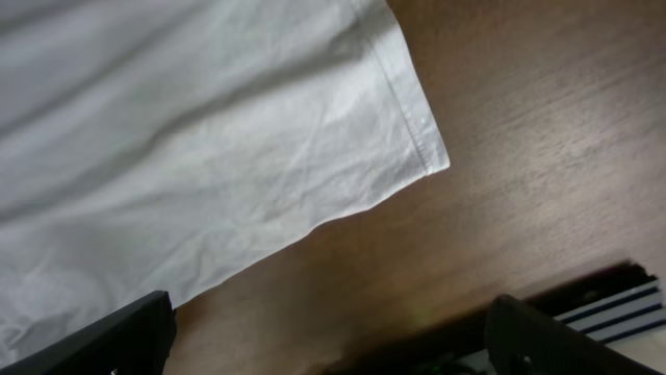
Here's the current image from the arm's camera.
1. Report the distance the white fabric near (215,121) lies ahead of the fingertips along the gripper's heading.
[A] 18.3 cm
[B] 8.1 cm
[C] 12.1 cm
A
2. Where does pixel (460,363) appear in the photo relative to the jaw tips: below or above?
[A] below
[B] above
A
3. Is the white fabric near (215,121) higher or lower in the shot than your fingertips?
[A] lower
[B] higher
B
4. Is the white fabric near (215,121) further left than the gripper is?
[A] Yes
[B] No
A
